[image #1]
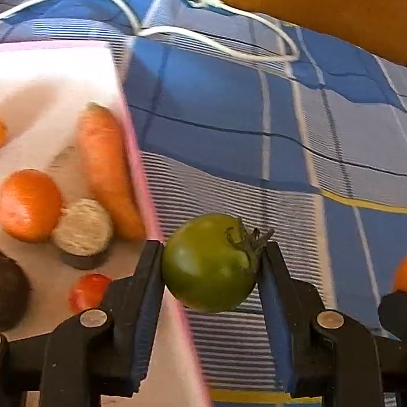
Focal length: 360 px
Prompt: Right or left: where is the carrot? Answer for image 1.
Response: left

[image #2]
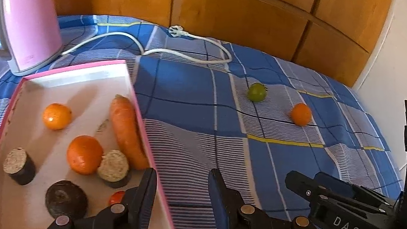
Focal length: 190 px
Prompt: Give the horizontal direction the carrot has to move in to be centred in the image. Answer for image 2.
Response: right

